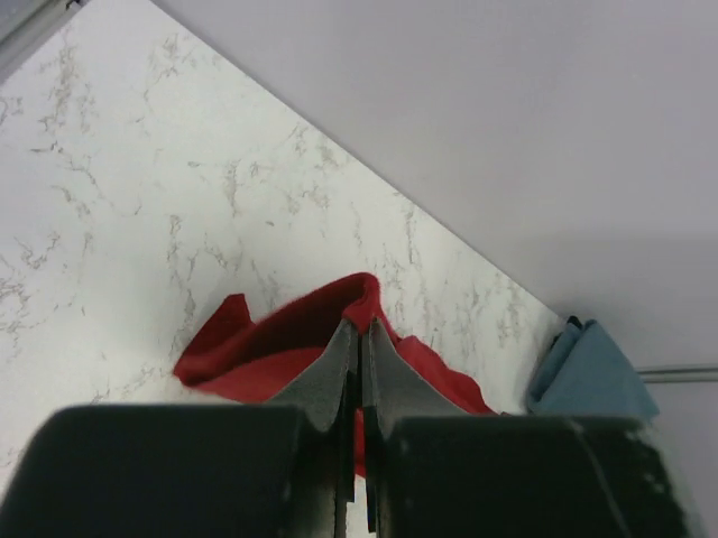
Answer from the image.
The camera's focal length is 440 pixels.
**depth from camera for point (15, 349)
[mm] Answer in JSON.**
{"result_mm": 374}

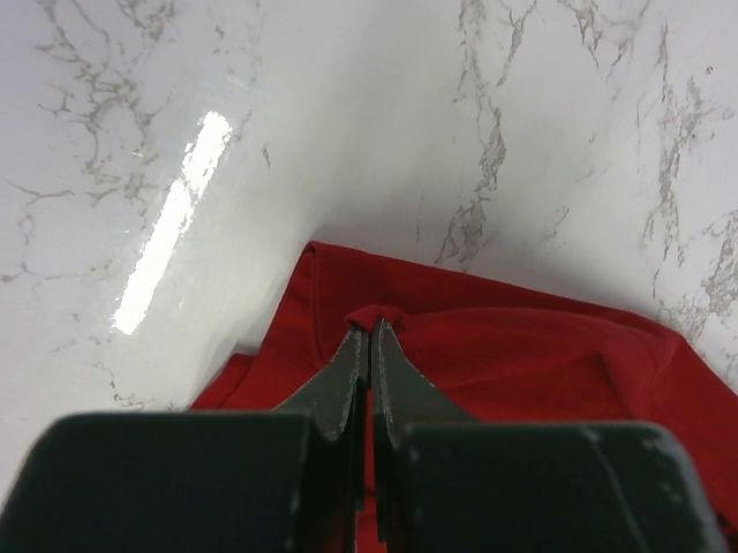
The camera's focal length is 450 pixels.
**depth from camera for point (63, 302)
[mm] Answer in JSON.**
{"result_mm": 185}

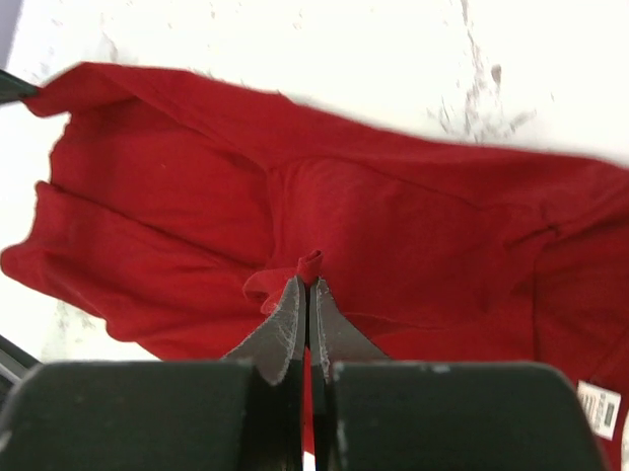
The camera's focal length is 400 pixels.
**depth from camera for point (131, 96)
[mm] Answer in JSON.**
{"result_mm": 443}

